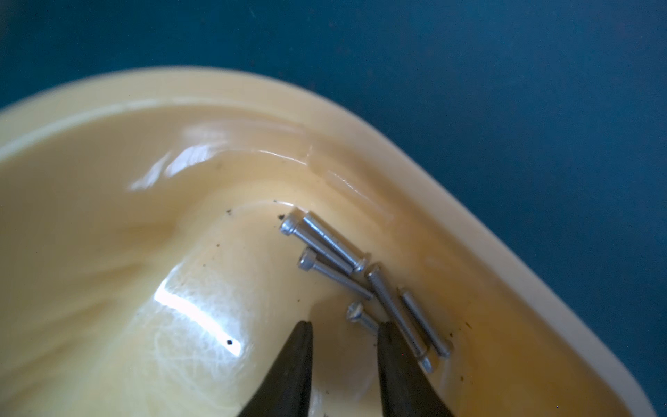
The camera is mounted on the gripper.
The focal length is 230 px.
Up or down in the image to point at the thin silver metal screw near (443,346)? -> down
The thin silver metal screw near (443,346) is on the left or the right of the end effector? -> right
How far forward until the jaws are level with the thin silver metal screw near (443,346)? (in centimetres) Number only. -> 0.6
